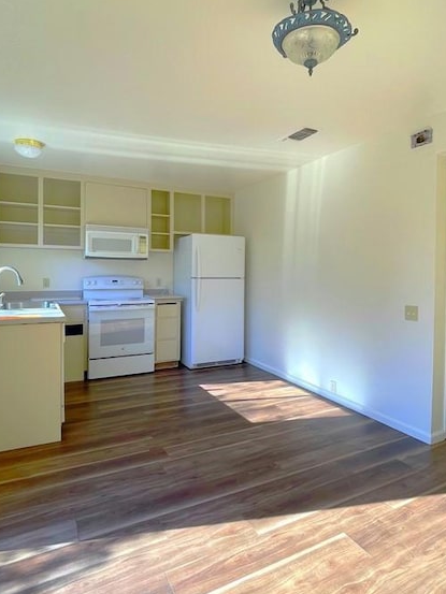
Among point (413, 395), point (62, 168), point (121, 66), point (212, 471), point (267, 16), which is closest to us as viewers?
point (267, 16)

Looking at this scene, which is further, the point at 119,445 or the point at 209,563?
the point at 119,445

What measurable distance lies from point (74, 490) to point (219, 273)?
3178 mm

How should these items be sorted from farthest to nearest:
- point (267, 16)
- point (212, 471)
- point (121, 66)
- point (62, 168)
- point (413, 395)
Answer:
point (62, 168)
point (413, 395)
point (212, 471)
point (121, 66)
point (267, 16)

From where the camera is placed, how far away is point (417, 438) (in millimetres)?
2926

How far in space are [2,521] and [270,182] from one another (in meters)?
4.11

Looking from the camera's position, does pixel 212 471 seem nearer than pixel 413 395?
Yes

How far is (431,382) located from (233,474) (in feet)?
5.30

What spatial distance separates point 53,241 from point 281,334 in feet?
9.95

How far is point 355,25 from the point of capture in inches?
66.5

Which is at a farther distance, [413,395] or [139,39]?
[413,395]

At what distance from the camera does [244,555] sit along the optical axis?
178cm

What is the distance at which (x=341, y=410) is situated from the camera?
3.52m

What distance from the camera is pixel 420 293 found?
2.87 meters

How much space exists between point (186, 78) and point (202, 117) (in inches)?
23.9

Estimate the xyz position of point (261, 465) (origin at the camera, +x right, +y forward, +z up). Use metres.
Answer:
(0.26, 2.57, -1.12)

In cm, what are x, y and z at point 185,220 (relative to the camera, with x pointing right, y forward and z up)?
(-53, 550, 112)

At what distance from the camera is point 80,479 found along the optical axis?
2.44 m

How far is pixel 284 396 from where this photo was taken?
155 inches

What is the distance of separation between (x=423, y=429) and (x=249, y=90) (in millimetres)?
2752

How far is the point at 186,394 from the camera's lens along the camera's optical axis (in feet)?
13.2

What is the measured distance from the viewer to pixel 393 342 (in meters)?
3.11

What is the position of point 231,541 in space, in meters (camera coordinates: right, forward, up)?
(0.05, 1.87, -1.17)
